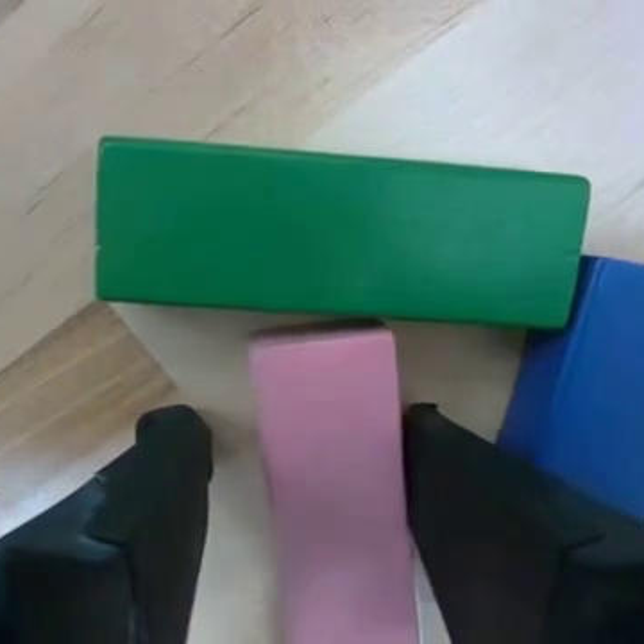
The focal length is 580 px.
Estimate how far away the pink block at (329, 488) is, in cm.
9.8
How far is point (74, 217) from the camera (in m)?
0.098
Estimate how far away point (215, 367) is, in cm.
10.5
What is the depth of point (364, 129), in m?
0.097
